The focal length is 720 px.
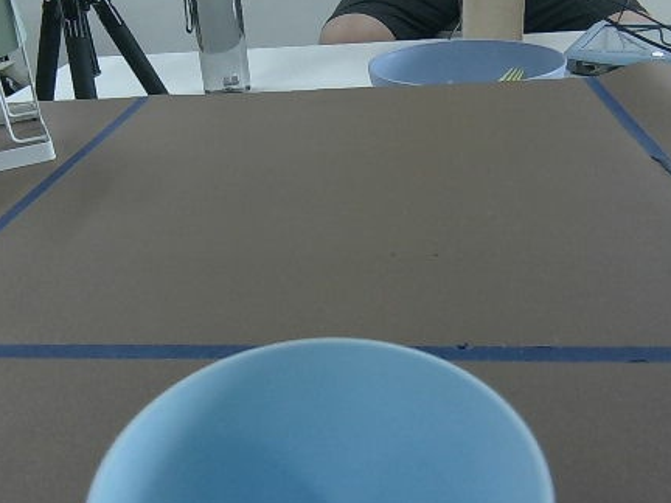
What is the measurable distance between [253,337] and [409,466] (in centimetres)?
16.6

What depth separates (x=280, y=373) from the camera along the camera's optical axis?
152 mm

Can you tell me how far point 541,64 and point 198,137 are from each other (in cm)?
39.7

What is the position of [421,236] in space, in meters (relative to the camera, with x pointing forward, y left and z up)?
(0.386, -0.046, 0.008)

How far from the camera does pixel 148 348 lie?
1.016 ft

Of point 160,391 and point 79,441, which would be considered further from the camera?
point 160,391

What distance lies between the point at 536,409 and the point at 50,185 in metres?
0.36

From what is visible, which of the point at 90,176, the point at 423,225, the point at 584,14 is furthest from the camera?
the point at 584,14

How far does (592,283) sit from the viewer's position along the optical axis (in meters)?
0.33

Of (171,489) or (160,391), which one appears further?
(160,391)

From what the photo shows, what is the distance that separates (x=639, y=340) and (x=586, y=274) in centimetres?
5.4

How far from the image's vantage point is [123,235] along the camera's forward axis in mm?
411

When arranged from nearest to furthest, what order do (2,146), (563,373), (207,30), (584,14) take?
(563,373), (2,146), (207,30), (584,14)

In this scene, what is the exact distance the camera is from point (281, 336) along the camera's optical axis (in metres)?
0.31

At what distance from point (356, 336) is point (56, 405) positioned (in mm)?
123

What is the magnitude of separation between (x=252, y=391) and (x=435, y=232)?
0.825ft

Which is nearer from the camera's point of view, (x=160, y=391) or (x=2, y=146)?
(x=160, y=391)

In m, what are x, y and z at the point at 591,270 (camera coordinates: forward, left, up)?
(0.344, -0.120, -0.009)

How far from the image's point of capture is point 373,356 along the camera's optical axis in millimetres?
150

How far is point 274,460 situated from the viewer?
0.519 ft

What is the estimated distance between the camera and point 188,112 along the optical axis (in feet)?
2.04

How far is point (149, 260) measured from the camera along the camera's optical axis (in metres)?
0.38

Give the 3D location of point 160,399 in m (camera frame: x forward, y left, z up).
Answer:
(0.142, 0.034, -0.029)
